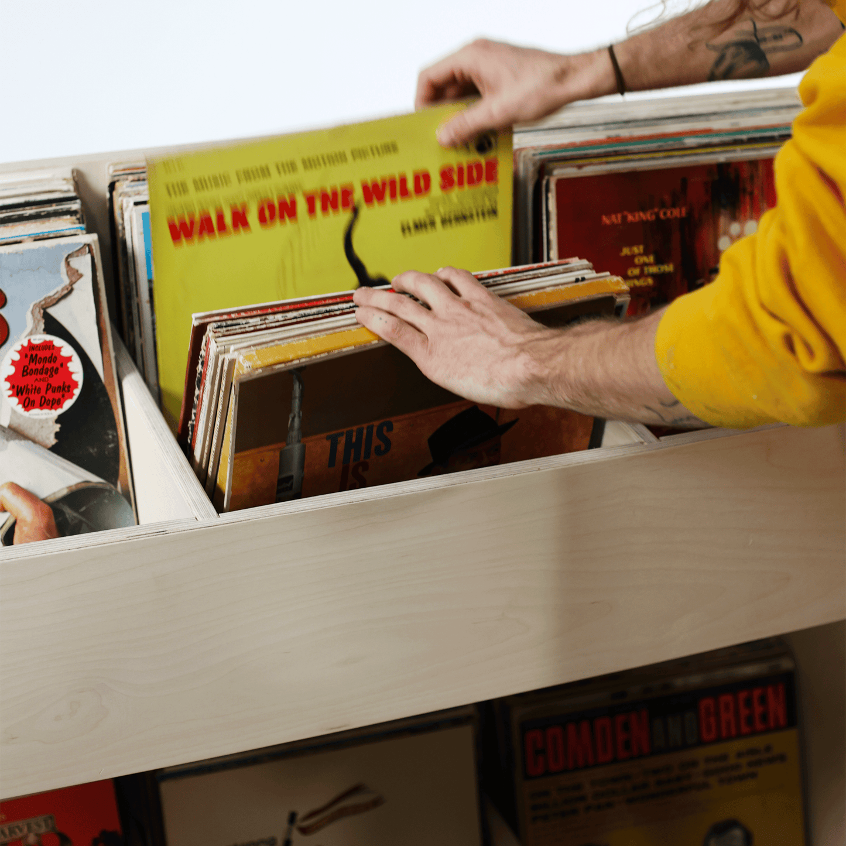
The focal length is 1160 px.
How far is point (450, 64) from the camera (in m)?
1.042
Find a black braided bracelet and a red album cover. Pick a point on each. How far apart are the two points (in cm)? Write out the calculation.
Black braided bracelet: at (617, 71), depth ≈ 102.1 cm
Red album cover: at (661, 222), depth ≈ 108.8 cm
Gap in the image plane ≈ 13.3 cm
Depth gap = 108.8 - 102.1 = 6.7 cm
Straight-line distance = √(gap in the image plane² + depth gap²) = √(13.3² + 6.7²) = 14.9 cm
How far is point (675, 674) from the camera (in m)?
1.178
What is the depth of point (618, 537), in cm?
85.3
